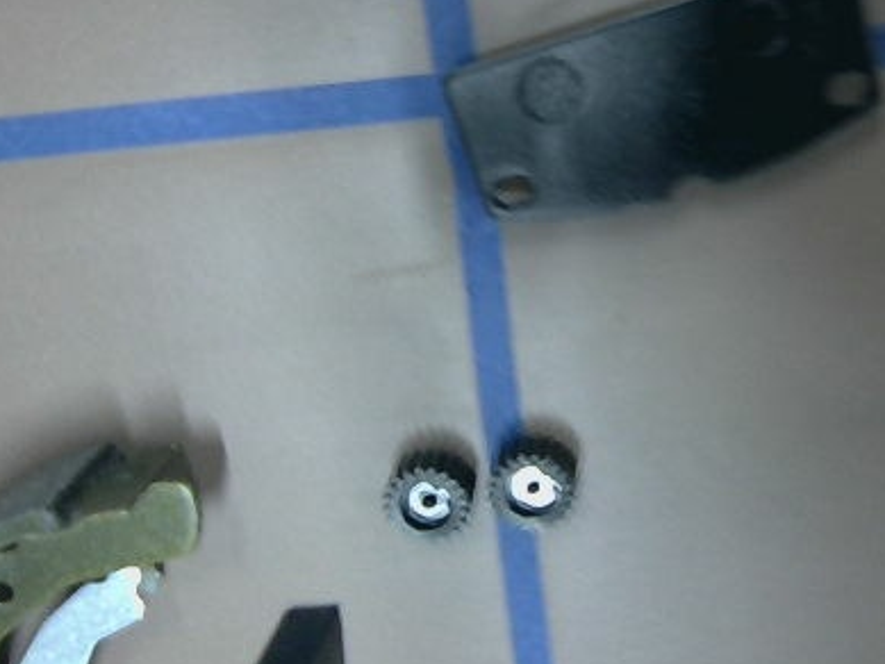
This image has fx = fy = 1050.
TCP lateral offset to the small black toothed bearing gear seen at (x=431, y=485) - 4.9 centimeters to the left
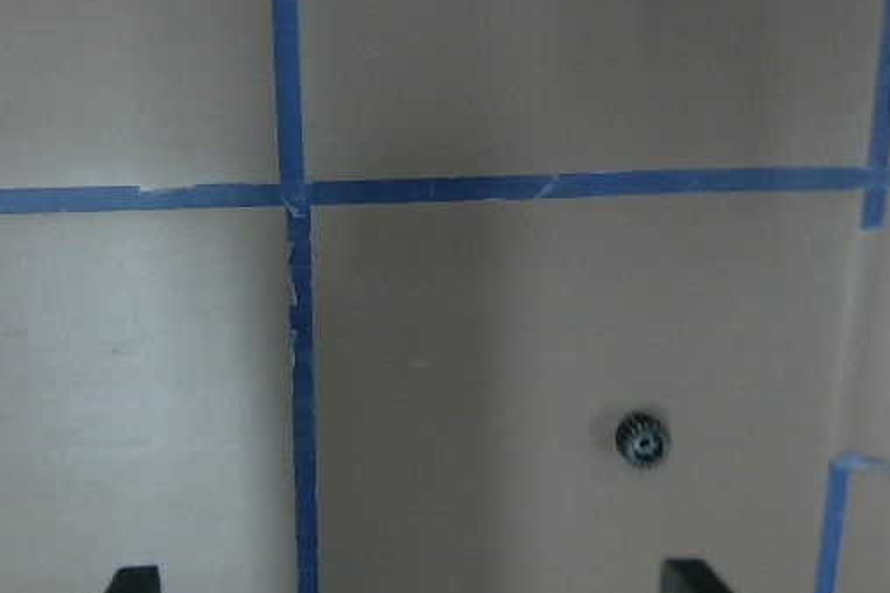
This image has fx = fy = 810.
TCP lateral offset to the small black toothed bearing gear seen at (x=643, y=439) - 11.8 centimeters to the right
